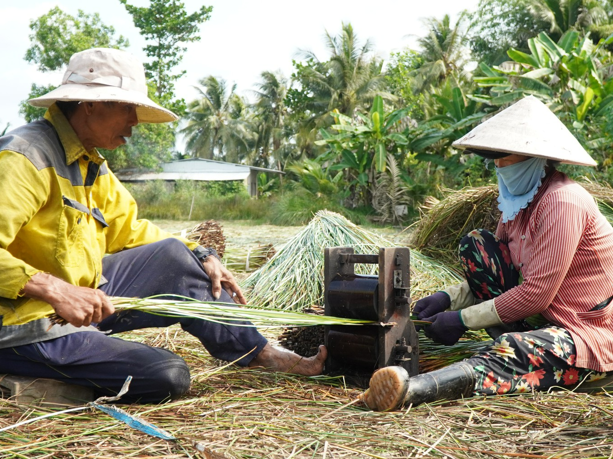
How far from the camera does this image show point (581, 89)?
1091 centimetres

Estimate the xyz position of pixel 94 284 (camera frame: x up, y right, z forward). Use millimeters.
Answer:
(-188, -732, 2225)

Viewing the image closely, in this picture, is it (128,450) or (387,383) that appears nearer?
(128,450)

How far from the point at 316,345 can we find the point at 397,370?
783 millimetres

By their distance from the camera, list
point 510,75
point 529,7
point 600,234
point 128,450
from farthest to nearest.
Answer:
point 529,7 > point 510,75 > point 600,234 > point 128,450

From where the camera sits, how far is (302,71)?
3071 cm

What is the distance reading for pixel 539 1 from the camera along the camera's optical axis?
96.0 ft

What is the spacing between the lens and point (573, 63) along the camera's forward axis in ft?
35.0

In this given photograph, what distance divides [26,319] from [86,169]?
560 millimetres

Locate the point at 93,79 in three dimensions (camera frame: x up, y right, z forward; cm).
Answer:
(50, -70, 211)

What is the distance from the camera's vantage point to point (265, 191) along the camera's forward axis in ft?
106

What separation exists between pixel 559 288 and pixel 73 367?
1.73 meters

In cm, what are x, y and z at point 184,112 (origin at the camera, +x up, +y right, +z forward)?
(578, -601, 3161)

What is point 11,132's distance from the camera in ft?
6.78

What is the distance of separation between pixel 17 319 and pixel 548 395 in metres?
1.79

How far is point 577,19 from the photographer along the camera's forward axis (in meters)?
27.9

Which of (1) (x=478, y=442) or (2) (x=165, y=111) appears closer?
(1) (x=478, y=442)

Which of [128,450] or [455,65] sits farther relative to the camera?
[455,65]

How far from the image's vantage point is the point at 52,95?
6.76 ft

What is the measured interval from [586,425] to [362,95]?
29470 mm

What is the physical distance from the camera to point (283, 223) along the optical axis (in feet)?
55.8

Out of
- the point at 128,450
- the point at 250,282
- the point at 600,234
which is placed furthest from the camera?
the point at 250,282

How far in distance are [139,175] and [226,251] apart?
25.8 metres
